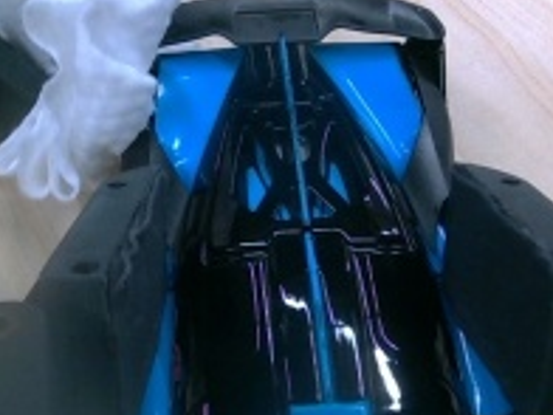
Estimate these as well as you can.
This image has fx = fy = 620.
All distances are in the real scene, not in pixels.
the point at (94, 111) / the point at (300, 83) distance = 3.6 centimeters
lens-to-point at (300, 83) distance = 10.5 centimeters
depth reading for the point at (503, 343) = 7.8 centimeters
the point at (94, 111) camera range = 10.6 centimeters
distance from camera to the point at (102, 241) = 7.2 centimeters
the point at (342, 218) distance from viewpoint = 8.9 centimeters
